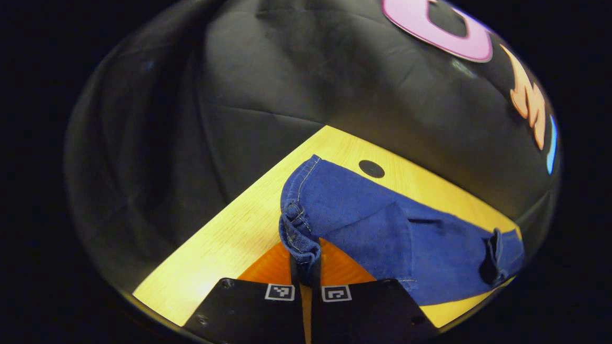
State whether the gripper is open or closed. Mostly closed, pinching fabric
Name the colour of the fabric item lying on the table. The fabric item is blue.
I'd like the distance from the camera to the spot at pixel [273, 210]. (Unit: cm) 19.5
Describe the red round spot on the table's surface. The round spot on the table is black, not red.
What's the camera depth reading for the spot at pixel [274, 290], in cm? 6.1
Check whether the distance from the camera to the spot at pixel [213, 140] is below 24 centimetres. Yes or no? no
Can you tell me whether the wooden table located at [226, 246] or the spot at pixel [197, 177] is closer to the camera? wooden table located at [226, 246]
